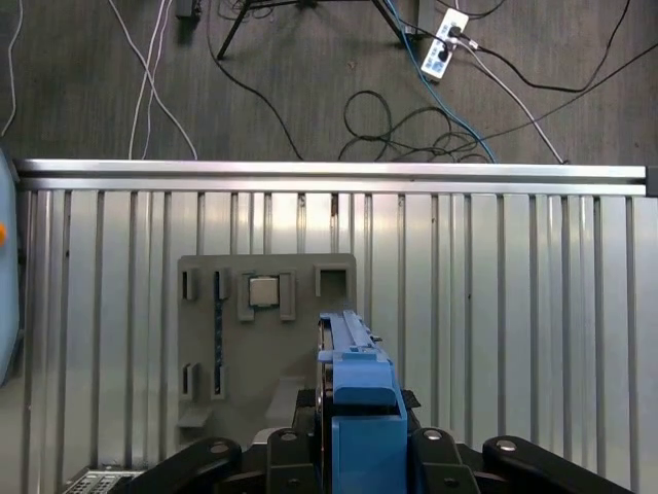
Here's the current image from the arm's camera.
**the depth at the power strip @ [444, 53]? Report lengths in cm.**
The power strip @ [444, 53] sits about 133.9cm away.

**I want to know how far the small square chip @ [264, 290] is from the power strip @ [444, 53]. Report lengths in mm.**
Best guess: 1212mm.

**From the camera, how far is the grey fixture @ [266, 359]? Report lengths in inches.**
I'd say 18.5in.

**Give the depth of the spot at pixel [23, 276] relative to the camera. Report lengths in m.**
Close to 0.475m.

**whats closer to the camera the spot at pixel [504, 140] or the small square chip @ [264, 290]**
Going with the small square chip @ [264, 290].

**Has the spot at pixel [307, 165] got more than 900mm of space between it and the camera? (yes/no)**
no

